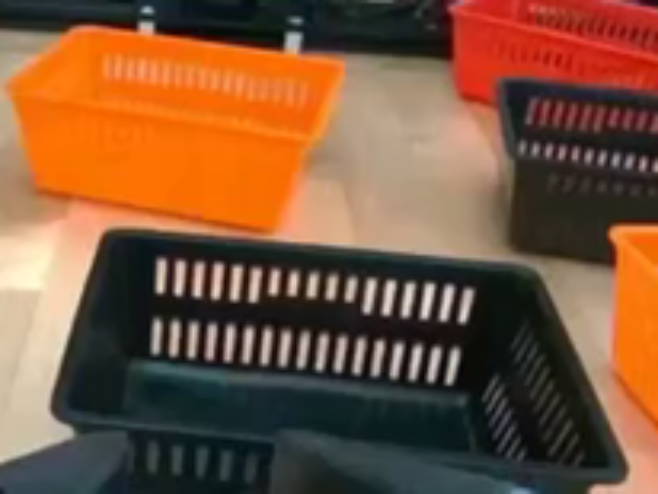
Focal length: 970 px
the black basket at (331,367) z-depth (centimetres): 39.4
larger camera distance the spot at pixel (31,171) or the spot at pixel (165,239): spot at pixel (31,171)
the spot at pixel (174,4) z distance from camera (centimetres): 78.6
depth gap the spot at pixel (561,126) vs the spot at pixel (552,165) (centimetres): 11.1
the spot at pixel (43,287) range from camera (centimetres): 43.0
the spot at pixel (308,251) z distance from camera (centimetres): 37.4
